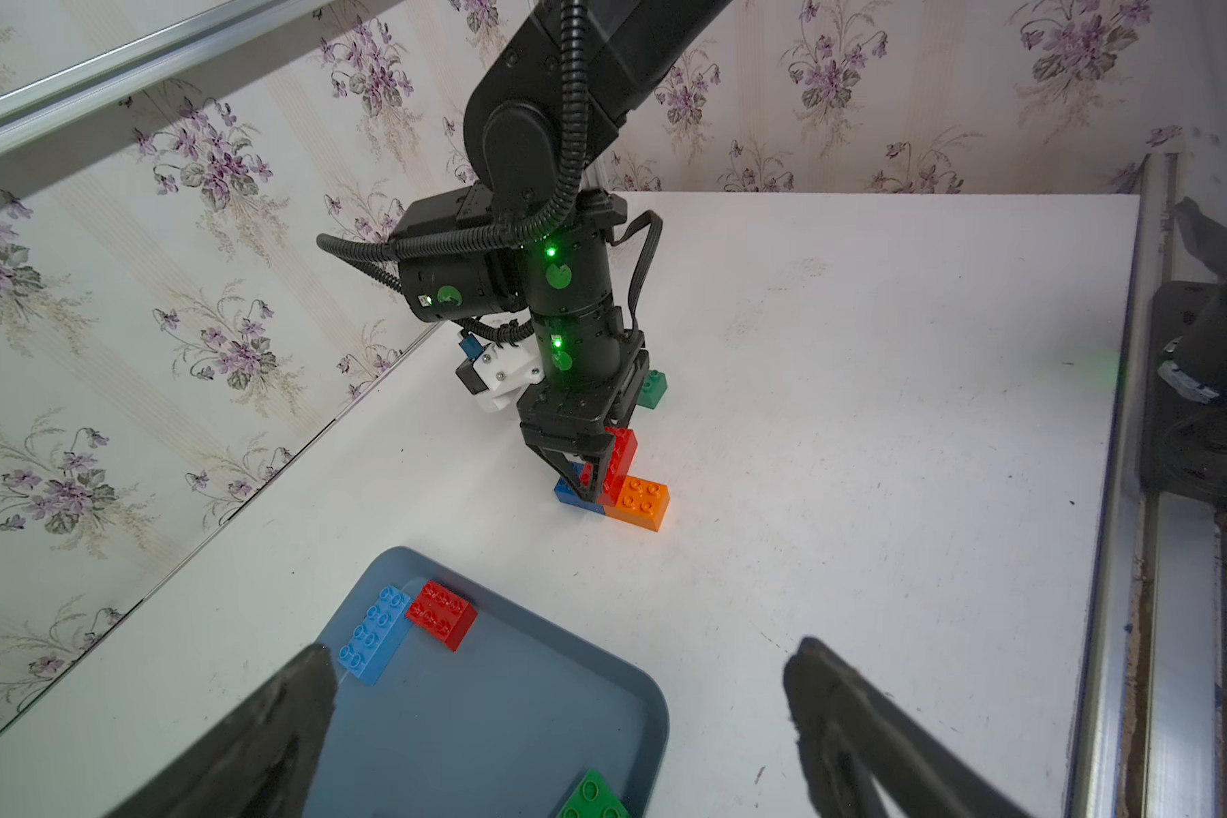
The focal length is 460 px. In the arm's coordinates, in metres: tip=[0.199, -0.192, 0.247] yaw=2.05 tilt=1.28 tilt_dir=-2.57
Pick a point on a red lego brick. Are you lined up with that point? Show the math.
Red lego brick: pixel (438, 611)
Spot straight below the gripper: (697, 814)
Offset right in the picture ≈ -0.178 m
Offset up in the picture ≈ 0.123 m
Picture right, in the arm's axes = (cos(yaw), sin(yaw)) = (cos(2.05), sin(2.05)) = (-0.461, 0.887)
Picture up, in the arm's axes = (-sin(yaw), cos(yaw)) = (-0.887, -0.461)
Move = offset right × picture right + offset up × picture up = -0.178 × (-0.461, 0.887) + 0.123 × (-0.887, -0.461) = (-0.027, -0.215) m
Goal = tip + move = (0.199, -0.192) + (-0.027, -0.215) = (0.172, -0.407) m
Distance to move = √((-0.027)² + (-0.215)²) = 0.217 m
Lined up (within 0.02 m)? 0.217 ≥ 0.02, so no
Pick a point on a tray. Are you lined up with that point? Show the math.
Tray: pixel (479, 731)
Spot straight below the gripper: (697, 814)
Offset right in the picture ≈ -0.141 m
Offset up in the picture ≈ 0.047 m
Picture right, in the arm's axes = (cos(yaw), sin(yaw)) = (cos(2.05), sin(2.05)) = (-0.461, 0.887)
Picture up, in the arm's axes = (-sin(yaw), cos(yaw)) = (-0.887, -0.461)
Move = offset right × picture right + offset up × picture up = -0.141 × (-0.461, 0.887) + 0.047 × (-0.887, -0.461) = (0.023, -0.147) m
Goal = tip + move = (0.199, -0.192) + (0.023, -0.147) = (0.222, -0.339) m
Distance to move = √(0.023² + (-0.147)²) = 0.149 m
Lined up (within 0.02 m)? 0.149 ≥ 0.02, so no
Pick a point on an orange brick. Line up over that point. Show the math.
Orange brick: pixel (643, 501)
Spot straight below the gripper: (697, 814)
Offset right in the picture ≈ -0.003 m
Offset up in the picture ≈ 0.183 m
Picture right, in the arm's axes = (cos(yaw), sin(yaw)) = (cos(2.05), sin(2.05)) = (-0.461, 0.887)
Picture up, in the arm's axes = (-sin(yaw), cos(yaw)) = (-0.887, -0.461)
Move = offset right × picture right + offset up × picture up = -0.003 × (-0.461, 0.887) + 0.183 × (-0.887, -0.461) = (-0.161, -0.087) m
Goal = tip + move = (0.199, -0.192) + (-0.161, -0.087) = (0.038, -0.279) m
Distance to move = √((-0.161)² + (-0.087)²) = 0.183 m
Lined up already (within 0.02 m)? 0.183 ≥ 0.02, so no
